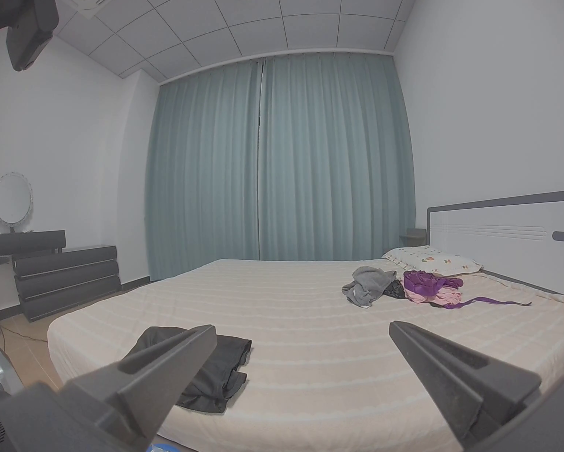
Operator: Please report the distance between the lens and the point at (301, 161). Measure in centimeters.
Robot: Around 194.9 centimeters.
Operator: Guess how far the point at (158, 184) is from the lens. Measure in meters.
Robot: Around 2.278 meters.
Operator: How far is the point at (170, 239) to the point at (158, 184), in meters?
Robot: Around 0.745 meters.
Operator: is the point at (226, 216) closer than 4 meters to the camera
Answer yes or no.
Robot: Yes.
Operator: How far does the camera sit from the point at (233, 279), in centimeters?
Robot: Around 113.0 centimeters.
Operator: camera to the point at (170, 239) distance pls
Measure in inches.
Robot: Around 88.6 inches.
